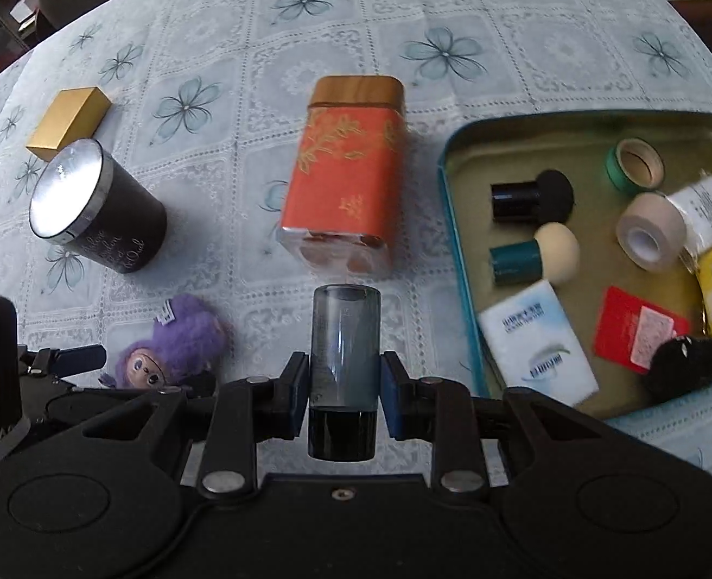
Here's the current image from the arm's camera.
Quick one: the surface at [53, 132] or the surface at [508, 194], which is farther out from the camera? The surface at [53, 132]
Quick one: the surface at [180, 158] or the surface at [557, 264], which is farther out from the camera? The surface at [180, 158]
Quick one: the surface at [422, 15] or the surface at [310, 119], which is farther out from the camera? The surface at [422, 15]
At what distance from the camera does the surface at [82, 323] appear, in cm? 29.8 cm
